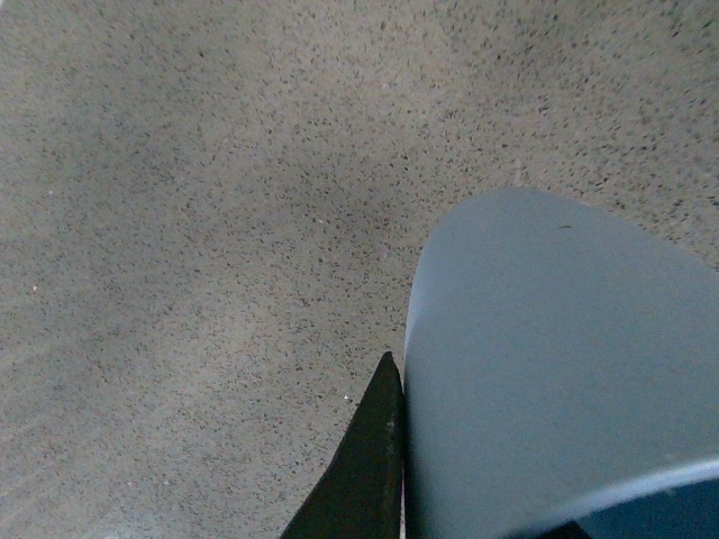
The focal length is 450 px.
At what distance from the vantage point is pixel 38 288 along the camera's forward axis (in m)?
0.36

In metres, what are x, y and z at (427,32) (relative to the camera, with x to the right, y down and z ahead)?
(0.037, -0.132, 0.241)

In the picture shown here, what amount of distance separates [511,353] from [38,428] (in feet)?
1.48

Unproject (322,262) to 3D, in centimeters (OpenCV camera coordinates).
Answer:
(-2.3, -0.9, 28.4)

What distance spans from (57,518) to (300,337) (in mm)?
304

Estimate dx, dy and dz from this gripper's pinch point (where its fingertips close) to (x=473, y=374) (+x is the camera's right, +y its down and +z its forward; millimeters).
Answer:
(9, -6, -31)

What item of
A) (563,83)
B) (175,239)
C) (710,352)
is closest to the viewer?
(710,352)

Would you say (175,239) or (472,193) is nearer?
(472,193)

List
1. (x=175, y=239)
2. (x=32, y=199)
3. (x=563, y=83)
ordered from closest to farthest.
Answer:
(x=563, y=83)
(x=175, y=239)
(x=32, y=199)

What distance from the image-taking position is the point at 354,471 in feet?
0.21

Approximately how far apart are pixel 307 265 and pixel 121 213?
14.8 cm

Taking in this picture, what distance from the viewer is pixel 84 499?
15.07 inches

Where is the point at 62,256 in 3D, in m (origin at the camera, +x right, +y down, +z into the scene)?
(-0.230, -0.015, 0.345)

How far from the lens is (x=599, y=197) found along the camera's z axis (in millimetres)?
229

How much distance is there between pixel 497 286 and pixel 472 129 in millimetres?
181

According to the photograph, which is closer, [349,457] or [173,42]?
[349,457]

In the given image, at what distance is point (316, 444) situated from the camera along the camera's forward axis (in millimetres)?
310

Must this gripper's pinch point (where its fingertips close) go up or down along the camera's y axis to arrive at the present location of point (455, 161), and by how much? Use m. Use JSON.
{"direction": "up", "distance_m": 0.085}

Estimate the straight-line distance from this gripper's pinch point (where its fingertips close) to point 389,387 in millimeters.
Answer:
18

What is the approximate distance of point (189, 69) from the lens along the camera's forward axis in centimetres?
28.8

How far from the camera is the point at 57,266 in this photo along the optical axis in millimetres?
348

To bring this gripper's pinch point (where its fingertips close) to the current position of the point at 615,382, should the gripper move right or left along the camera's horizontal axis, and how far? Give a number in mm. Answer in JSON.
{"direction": "right", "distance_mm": 24}

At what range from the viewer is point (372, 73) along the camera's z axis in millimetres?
255

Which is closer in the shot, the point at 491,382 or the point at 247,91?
the point at 491,382

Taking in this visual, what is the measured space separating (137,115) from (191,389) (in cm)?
19.8

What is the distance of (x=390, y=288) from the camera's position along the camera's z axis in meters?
0.28

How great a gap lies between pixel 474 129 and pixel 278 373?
0.20m
